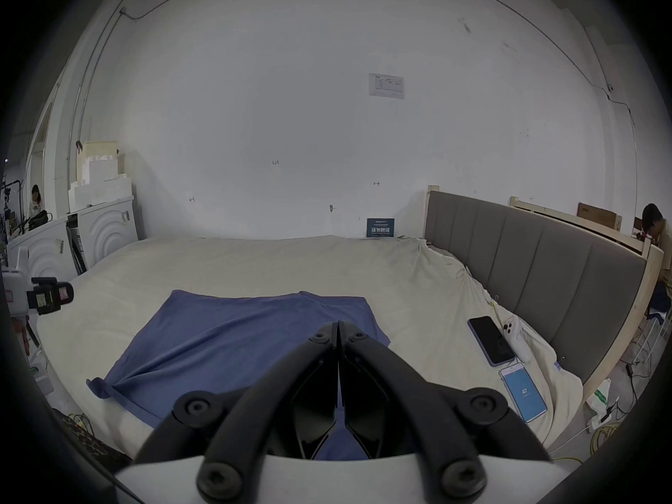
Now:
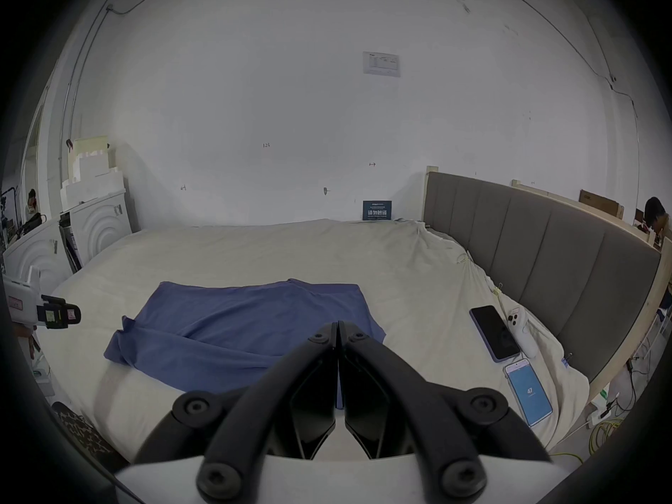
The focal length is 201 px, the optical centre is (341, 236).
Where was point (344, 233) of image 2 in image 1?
[349, 249]
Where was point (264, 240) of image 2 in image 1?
[272, 254]
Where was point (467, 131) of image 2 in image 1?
[467, 150]
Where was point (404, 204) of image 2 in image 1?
[406, 222]
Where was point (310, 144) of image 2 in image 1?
[318, 163]
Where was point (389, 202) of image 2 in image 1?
[392, 220]
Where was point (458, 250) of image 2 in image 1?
[457, 266]
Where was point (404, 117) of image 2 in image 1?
[407, 138]
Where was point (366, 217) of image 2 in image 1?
[369, 234]
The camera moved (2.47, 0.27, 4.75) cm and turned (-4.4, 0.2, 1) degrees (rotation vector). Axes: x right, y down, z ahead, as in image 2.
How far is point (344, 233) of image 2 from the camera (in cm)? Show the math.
Match in image 1: (349, 249)
Lens distortion: small
Corrected for the turn = (349, 249) rotated by (4.4, -0.2, -1) degrees = (348, 233)
Disparity in x = 348 - 344 = 4 px, too small to triangulate
Depth ≈ 95.9 cm
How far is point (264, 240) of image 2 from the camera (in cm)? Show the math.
Match in image 1: (272, 254)
Lens distortion: small
Corrected for the turn = (272, 254) rotated by (4.4, -0.2, -1) degrees = (272, 240)
Disparity in x = 272 - 264 = 8 px, too small to triangulate
Depth ≈ 87.4 cm
